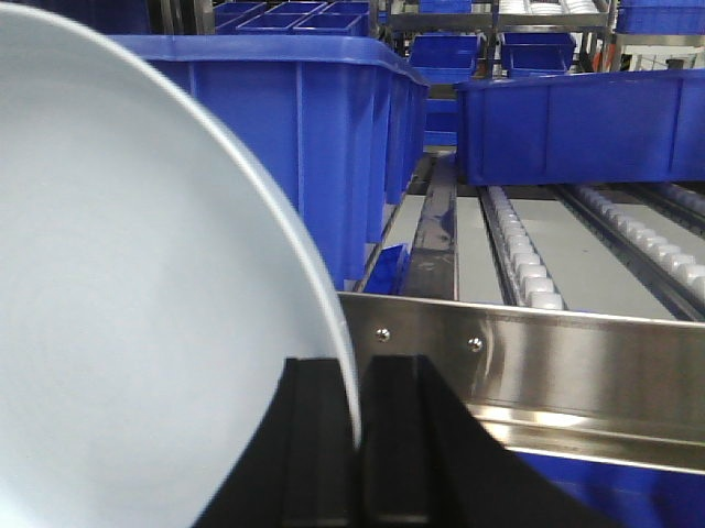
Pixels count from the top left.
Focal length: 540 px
Operator: Estimate depth: the spot at pixel (567, 482). I need it in centimetres. Tell me briefly.
Robot: Somewhere near 89.4 cm.
Operator: Tell me the distance from the viewpoint to the spot at pixel (495, 188). I need it in centimetres. Tell me briefly.
Robot: Estimated at 88.4 cm.
Operator: Taking depth into account, what's the distance between the spot at pixel (548, 425) and the spot at pixel (567, 482) in centimetres? Tell me briefly.
Robot: Straight line: 65.6 cm.
Operator: Judge whether the spot at pixel (230, 505) lies more than 10 cm away from the camera. Yes or no?
Robot: no
Operator: Tell me the distance from the viewpoint to the spot at pixel (218, 383). I need it in centimetres. Tell me briefly.
Robot: The camera is 14.6 cm from the spot at pixel (218, 383).
Operator: What's the spatial distance between the spot at pixel (130, 63) and the spot at pixel (218, 383) in centimetres? Tell me briefly.
Robot: Straight line: 8.2 cm.
Operator: Say the depth of the spot at pixel (548, 425). I need it in centimetres. Tell me briefly.
Robot: Its depth is about 34.3 cm.
Operator: Could you estimate how far the spot at pixel (130, 63) is from the camera in centimetres? Tell me briefly.
Robot: Its depth is about 11.4 cm.
